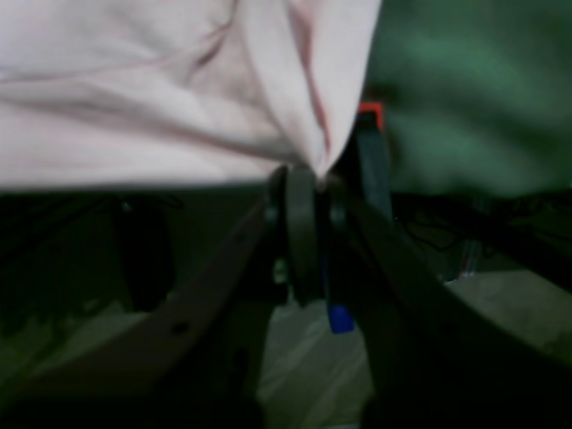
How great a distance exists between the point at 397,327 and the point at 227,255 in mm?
42

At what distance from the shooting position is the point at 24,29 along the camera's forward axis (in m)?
0.130

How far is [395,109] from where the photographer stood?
0.528 ft

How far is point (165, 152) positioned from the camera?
14.1 centimetres

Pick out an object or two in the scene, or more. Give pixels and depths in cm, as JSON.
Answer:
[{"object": "red-and-black clamp", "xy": [372, 143], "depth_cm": 14.9}, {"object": "t-shirt", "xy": [112, 107], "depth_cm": 13.7}]

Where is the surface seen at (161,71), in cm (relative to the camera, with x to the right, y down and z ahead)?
(-4.9, -5.7, 13.5)

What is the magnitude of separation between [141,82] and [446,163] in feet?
0.499

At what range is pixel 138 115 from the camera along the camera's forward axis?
0.452ft

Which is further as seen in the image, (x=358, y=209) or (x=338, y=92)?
(x=338, y=92)

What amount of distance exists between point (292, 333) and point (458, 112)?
3.469 feet

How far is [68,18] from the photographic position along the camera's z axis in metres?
0.130

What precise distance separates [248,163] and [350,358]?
1.195 metres

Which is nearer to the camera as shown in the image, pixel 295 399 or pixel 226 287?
pixel 226 287

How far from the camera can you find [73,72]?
0.436ft

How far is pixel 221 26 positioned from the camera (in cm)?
13.2

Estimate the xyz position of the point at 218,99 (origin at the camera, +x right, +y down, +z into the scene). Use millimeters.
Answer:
(-27, -47, 137)

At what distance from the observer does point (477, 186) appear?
7.05 inches
